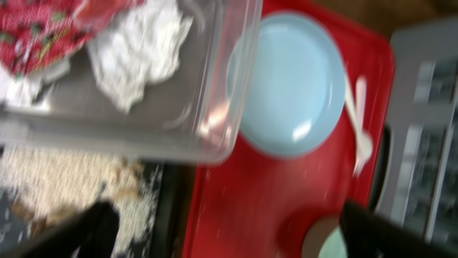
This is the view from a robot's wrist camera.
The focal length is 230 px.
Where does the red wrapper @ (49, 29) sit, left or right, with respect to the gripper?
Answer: Left
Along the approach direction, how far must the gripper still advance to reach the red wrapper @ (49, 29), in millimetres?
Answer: 140 mm
